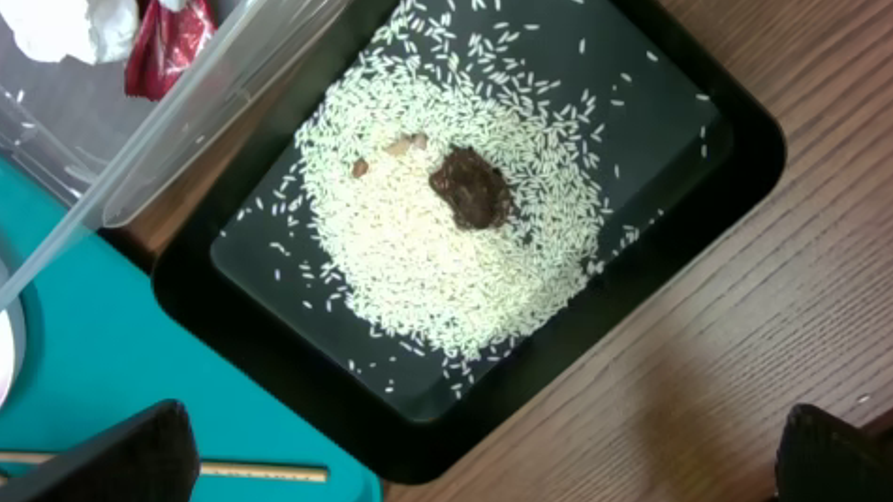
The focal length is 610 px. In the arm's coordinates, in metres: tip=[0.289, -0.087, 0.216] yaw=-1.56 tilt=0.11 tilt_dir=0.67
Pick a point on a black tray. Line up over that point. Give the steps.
Black tray: at (407, 431)
Spot straight below the gripper: (515, 132)
Error right in the picture ≈ -0.061 m
Error up in the picture ≈ -0.181 m
Picture right, in the arm's axes = (cos(yaw), sin(yaw)) = (cos(-1.56), sin(-1.56)) = (0.011, -1.000)
Picture up, in the arm's axes = (-sin(yaw), cos(yaw)) = (1.000, 0.011)
Move = error right × picture right + error up × picture up = -0.061 × (0.011, -1.000) + (-0.181) × (1.000, 0.011) = (-0.182, 0.059) m
Target = tip + move = (0.289, -0.087) + (-0.182, 0.059) = (0.107, -0.028) m
Distance to move = √((-0.182)² + 0.059²) = 0.191 m
Lined up already (within 0.02 m)? 0.191 ≥ 0.02, so no
